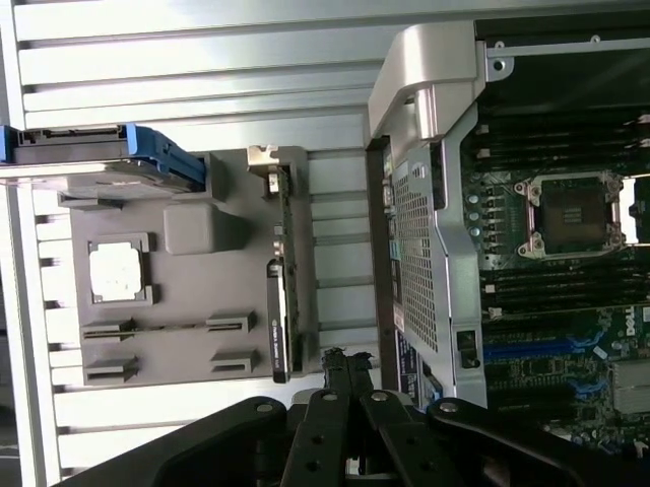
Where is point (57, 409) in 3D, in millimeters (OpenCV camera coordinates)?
(-253, 153, 376)

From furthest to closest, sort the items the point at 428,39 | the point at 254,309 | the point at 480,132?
the point at 254,309, the point at 480,132, the point at 428,39

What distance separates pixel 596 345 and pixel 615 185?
0.475 ft

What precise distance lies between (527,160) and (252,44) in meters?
0.270

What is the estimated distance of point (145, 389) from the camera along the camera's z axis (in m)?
0.375

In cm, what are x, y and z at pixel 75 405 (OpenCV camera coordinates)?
(-23.6, 14.9, 37.6)

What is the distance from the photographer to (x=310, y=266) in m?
0.368

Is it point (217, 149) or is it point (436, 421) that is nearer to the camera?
point (436, 421)

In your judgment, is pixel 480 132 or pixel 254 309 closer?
pixel 480 132

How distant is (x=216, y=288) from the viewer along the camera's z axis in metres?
0.366

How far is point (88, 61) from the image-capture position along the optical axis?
366 mm

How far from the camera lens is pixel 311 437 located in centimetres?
8.7

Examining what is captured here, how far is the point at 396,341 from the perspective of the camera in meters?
0.357

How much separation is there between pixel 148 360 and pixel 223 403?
80 millimetres

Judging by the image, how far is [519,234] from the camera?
35.4 cm

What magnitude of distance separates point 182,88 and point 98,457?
357mm

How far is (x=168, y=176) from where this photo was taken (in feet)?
0.857
